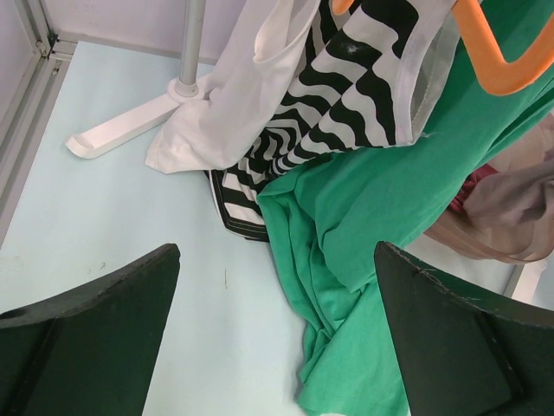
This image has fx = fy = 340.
To be centred horizontally in the shot, must the fabric @ x=366, y=88 move to the right or to the left?
left

What's the sideways direction that gets the gripper clear of the green garment @ x=343, y=203?
left

Assuming the green garment @ x=343, y=203 stays put, should the fabric @ x=366, y=88 be carried down or up in the picture to reach it?
down

In camera depth, does carrying the green garment @ x=343, y=203 to the fabric @ x=366, y=88 take it farther from the lens or closer to the lens?
closer

